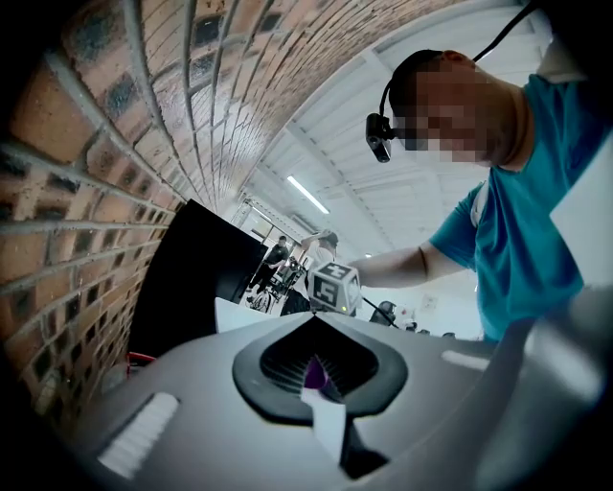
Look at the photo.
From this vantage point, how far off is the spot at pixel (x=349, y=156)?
2095 millimetres, roughly.
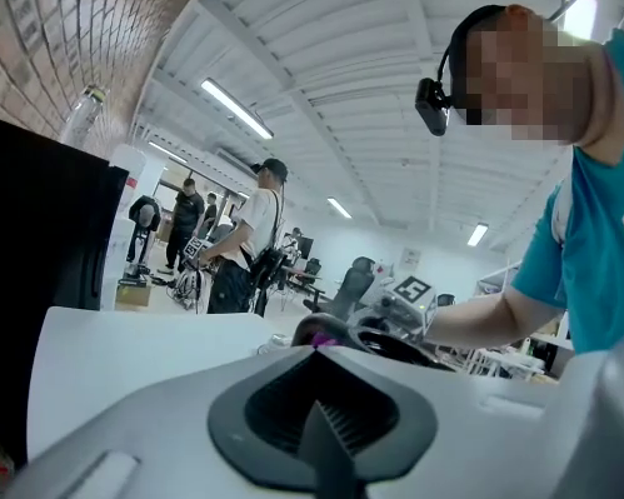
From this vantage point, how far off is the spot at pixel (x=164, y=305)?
1724 millimetres, roughly.
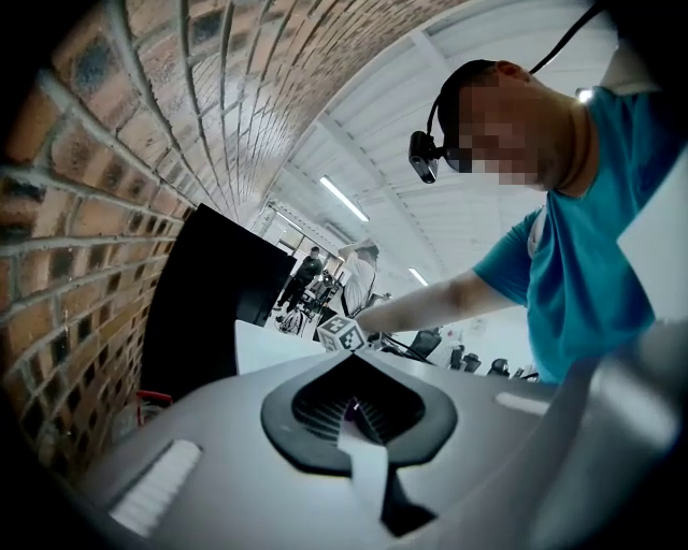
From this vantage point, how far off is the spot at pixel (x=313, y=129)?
1976 millimetres, roughly.
